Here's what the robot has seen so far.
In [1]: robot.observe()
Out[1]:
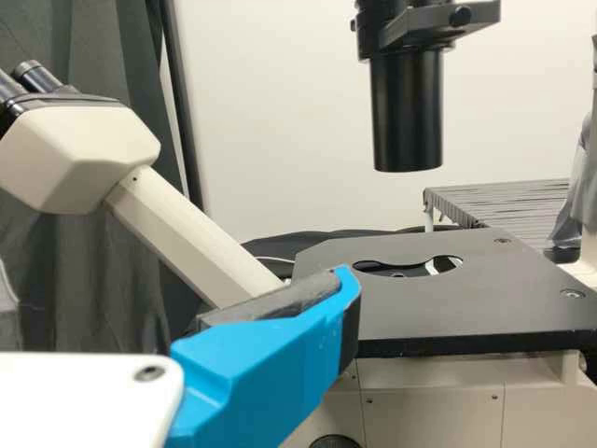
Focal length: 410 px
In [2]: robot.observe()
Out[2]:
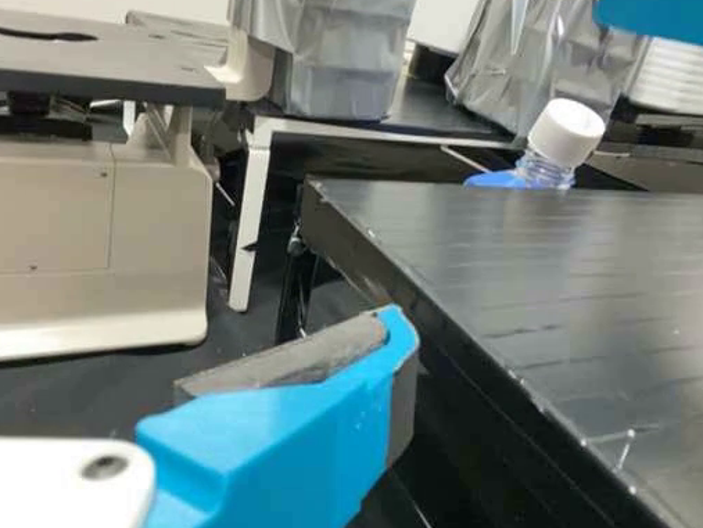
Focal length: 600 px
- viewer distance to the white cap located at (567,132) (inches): 14.5
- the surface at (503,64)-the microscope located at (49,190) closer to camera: microscope located at (49,190)
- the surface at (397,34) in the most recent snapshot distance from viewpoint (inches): 16.2
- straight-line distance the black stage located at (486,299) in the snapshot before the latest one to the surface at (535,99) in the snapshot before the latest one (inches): 43.9
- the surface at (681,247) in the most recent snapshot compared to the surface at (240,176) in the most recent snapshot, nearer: surface at (681,247) in the most recent snapshot
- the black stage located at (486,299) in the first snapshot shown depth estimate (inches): 10.0
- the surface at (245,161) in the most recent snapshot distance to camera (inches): 16.5
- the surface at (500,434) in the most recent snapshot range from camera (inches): 7.0
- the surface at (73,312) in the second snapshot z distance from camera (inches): 15.5
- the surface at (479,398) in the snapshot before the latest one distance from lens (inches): 10.5
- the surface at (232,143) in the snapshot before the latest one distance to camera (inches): 50.4
